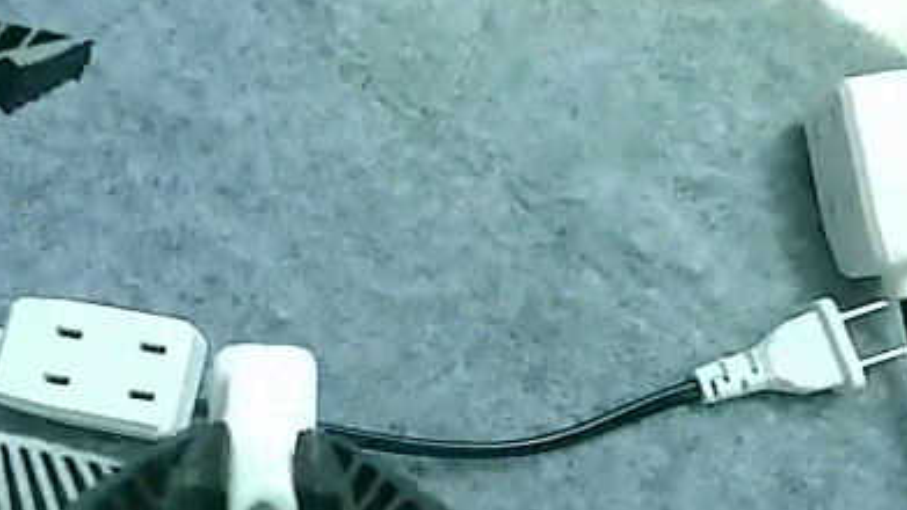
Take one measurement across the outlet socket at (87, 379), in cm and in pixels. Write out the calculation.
Real size ≈ 2.9 cm
Opposite edges: (79, 425), (100, 306)
Apparent size = √((100 − 79)² + (425 − 306)²) = 121 px
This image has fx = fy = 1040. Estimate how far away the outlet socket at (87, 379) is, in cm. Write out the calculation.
Distance from the camera = focal length × real size / apparent size = 1040 × 2.9 / 121 = 24.9 cm
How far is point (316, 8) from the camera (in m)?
0.304
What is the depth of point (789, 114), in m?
0.292
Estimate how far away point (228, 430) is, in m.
0.126
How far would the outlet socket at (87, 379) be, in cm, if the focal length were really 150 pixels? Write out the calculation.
Distance from the camera = focal length × real size / apparent size = 150 × 2.9 / 121 = 3.6 cm
